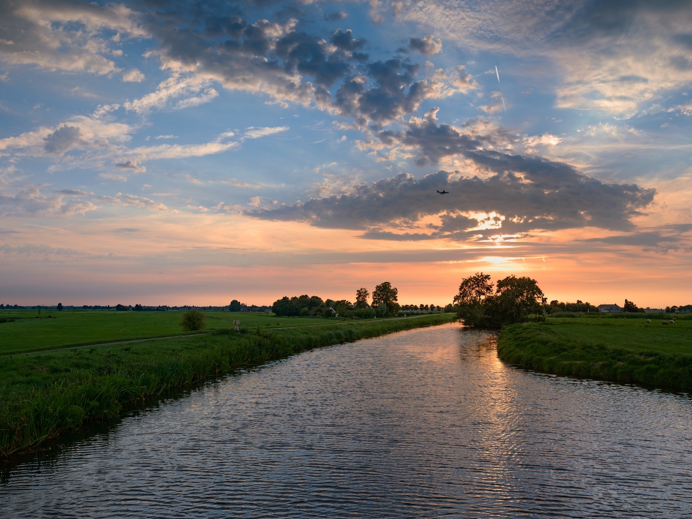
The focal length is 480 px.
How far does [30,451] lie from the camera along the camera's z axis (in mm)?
21792

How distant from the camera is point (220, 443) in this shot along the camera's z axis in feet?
71.8

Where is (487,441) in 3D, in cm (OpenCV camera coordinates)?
(647, 824, 2078)

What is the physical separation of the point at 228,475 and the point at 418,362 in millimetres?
36231

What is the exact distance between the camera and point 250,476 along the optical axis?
17498mm

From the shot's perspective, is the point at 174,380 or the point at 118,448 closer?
the point at 118,448

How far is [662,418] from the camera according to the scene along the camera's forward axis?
2375 centimetres

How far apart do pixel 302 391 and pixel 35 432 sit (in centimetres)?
1604

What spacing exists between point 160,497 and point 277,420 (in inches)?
417

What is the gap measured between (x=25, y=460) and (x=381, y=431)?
1452 centimetres

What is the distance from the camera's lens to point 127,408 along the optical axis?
99.9ft

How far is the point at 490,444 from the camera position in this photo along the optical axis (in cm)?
2032

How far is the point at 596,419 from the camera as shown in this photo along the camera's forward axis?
23982 millimetres

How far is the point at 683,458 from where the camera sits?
17.4 metres

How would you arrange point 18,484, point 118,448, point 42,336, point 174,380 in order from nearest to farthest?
1. point 18,484
2. point 118,448
3. point 174,380
4. point 42,336

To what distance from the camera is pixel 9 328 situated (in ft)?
251

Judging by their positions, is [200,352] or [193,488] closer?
[193,488]

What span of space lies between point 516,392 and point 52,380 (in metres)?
28.5

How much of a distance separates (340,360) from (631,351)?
30.2 m

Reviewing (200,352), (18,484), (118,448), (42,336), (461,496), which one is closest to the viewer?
(461,496)

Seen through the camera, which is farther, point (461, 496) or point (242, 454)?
point (242, 454)

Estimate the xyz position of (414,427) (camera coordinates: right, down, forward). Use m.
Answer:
(3.57, 8.47, 23.57)

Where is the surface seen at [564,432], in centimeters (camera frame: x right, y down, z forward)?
(1056, 836, 2170)
